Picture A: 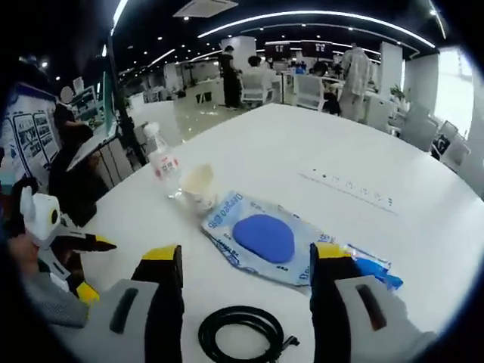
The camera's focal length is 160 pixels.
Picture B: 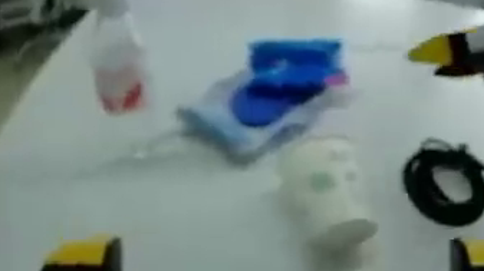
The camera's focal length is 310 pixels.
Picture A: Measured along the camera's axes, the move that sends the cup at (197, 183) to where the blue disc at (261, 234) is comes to 4 inches to the right, 3 inches down and 0 inches back.
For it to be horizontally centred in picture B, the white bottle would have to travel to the right.
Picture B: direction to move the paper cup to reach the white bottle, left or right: left
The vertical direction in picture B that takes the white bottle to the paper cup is down.
